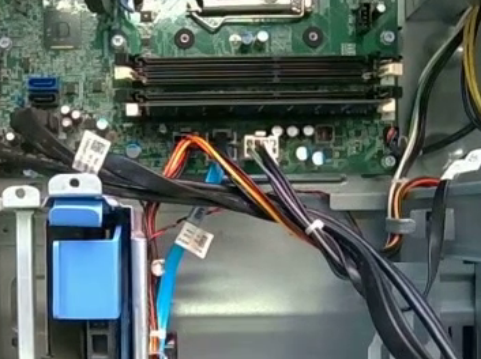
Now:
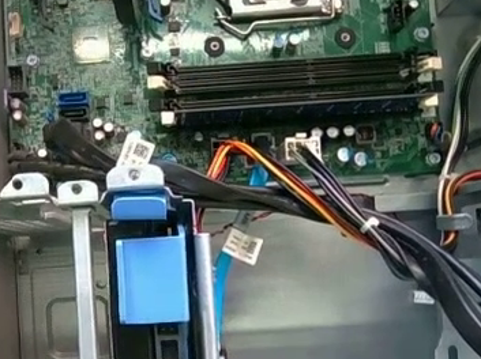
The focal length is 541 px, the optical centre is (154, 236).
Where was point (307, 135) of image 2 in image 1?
[266, 133]
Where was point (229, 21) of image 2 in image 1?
[200, 14]
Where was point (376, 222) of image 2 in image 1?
[321, 224]
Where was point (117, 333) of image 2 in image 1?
[52, 326]
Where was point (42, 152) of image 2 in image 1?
[10, 136]
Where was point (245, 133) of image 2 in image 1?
[209, 127]
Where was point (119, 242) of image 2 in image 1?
[56, 243]
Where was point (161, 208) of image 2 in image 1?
[95, 217]
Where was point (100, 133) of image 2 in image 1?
[67, 120]
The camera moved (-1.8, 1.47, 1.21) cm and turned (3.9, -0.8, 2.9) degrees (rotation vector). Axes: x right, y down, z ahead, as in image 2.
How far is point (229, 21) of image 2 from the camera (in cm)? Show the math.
Same point in image 1: (200, 14)
Lens distortion: small
Corrected for the turn = (200, 14) rotated by (-3.9, 0.8, -2.9) degrees = (196, 54)
Disparity in x = 196 - 229 = -33 px
Pixels from centre = 196 - 154 = 42 px
Depth = (focal length · move right - pixels from centre · move ahead) / disparity = (541 · (-1.8) - 42 · 1.21) / (-33) = (-973.8 - 50.82) / (-33) = -1024.62 / (-33) = 31.0 cm
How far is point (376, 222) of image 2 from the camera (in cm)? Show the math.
Same point in image 1: (321, 224)
Lens distortion: small
Corrected for the turn = (321, 224) rotated by (-3.9, 0.8, -2.9) degrees = (329, 252)
Disparity in x = 329 - 376 = -47 px
Pixels from centre = 329 - 154 = 175 px
Depth = (focal length · move right - pixels from centre · move ahead) / disparity = (541 · (-1.8) - 175 · 1.21) / (-47) = (-973.8 - 211.75) / (-47) = -1185.55 / (-47) = 25.2 cm
